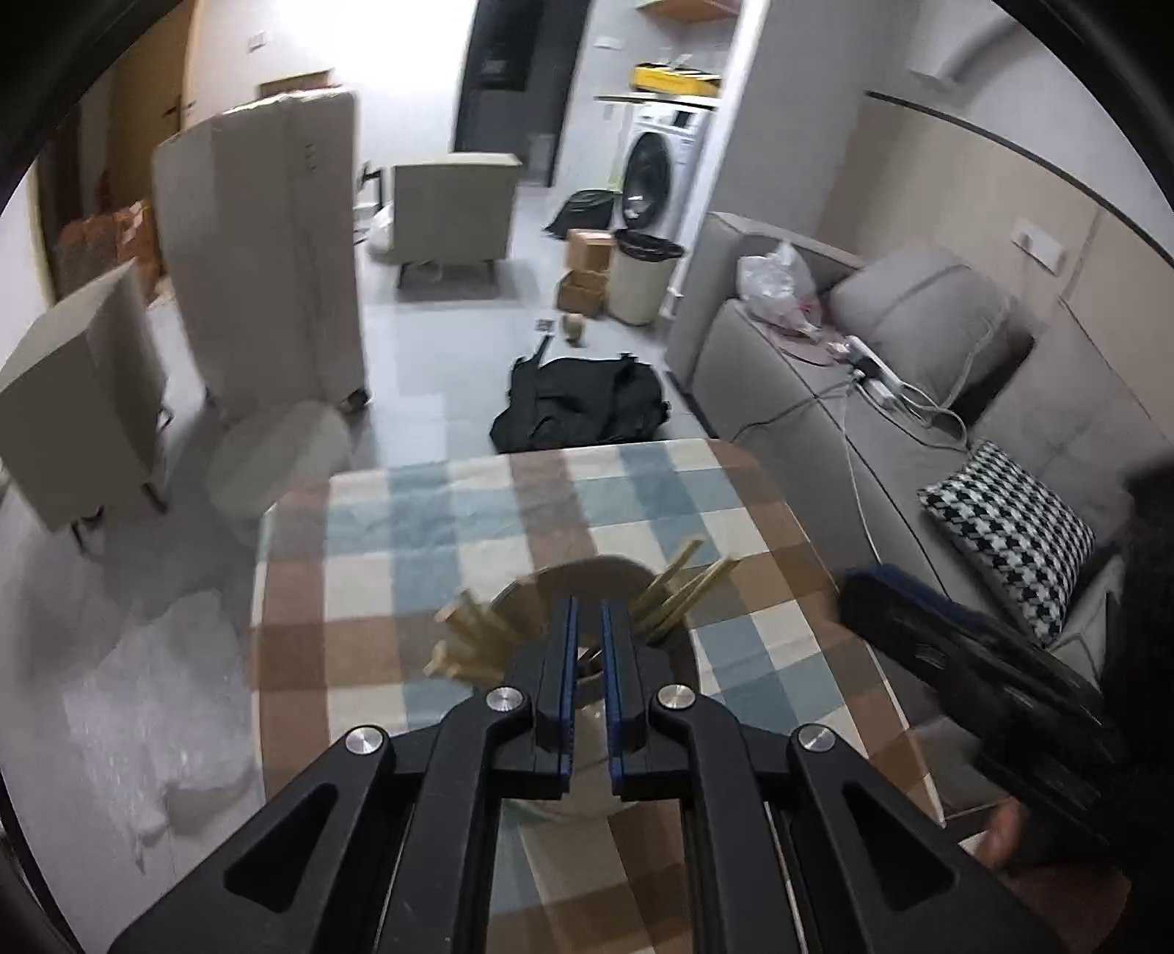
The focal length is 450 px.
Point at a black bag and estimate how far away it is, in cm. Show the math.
Position in the image: (579, 404)
Endpoints: (506, 396), (660, 382)
Apparent span = sqrt((660 - 506)^2 + (396 - 382)^2) = 155 px
True span ≈ 36.9 cm
Distance from the camera = focal length * true span / apparent span = 450 * 36.9 / 155 = 107.1 cm
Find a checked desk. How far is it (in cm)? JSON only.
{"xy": [410, 529], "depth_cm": 40.5}
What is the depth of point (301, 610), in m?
0.327
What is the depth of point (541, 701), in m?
0.081
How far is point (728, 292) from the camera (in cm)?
96.5
